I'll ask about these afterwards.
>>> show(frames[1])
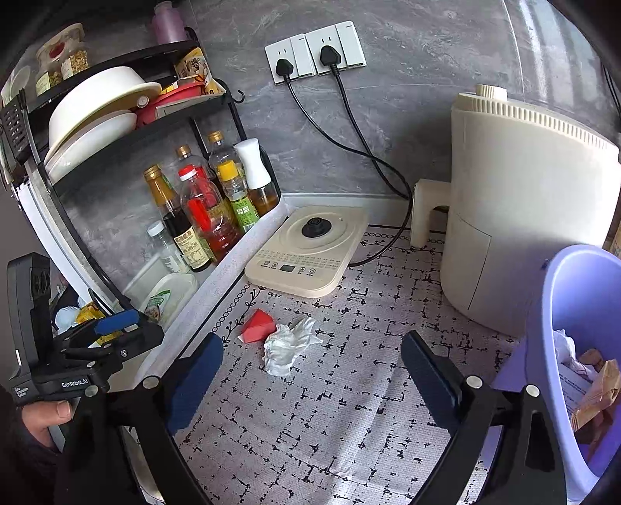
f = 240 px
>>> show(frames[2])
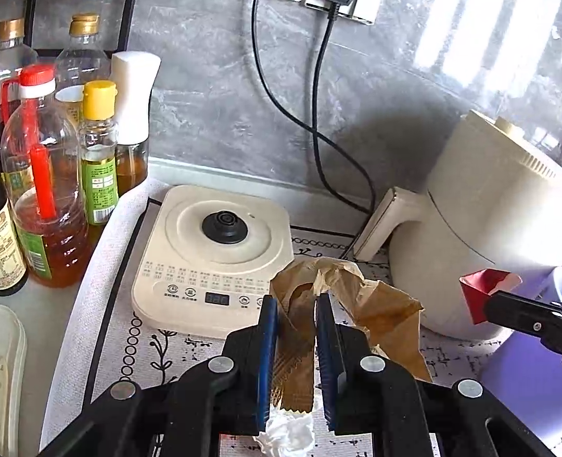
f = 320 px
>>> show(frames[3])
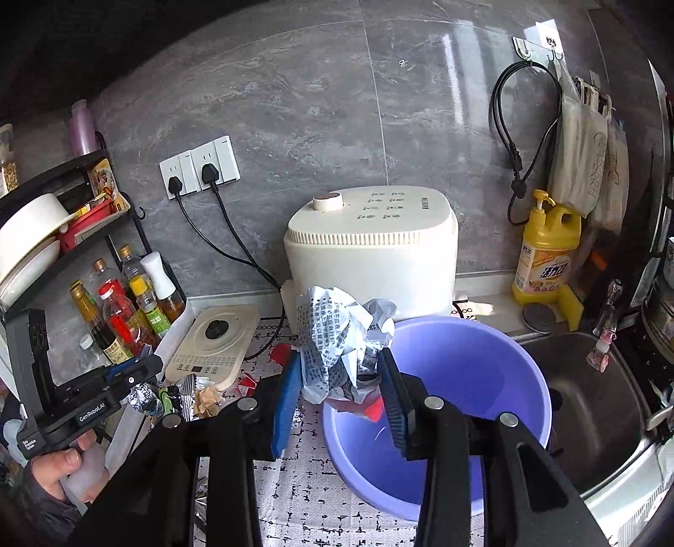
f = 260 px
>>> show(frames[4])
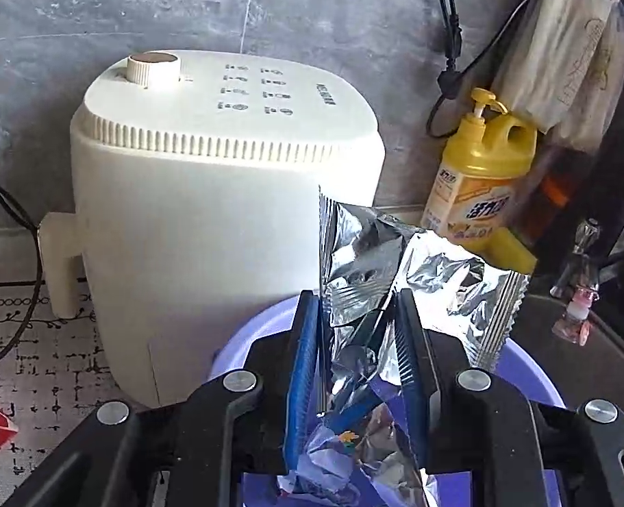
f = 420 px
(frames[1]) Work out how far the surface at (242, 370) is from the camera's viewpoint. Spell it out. Twenty-nine centimetres.
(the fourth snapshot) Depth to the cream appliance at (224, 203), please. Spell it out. Twenty-one centimetres.
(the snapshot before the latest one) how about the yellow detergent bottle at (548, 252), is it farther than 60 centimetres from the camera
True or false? False.
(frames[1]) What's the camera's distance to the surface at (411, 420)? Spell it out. Nineteen centimetres.
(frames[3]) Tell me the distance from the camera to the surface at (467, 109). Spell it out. Thirty-two centimetres.
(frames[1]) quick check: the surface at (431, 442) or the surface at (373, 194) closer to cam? The surface at (431, 442).
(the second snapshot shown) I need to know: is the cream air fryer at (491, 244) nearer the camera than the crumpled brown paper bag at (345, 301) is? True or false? False.
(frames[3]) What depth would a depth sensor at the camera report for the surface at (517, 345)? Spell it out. Twenty centimetres.
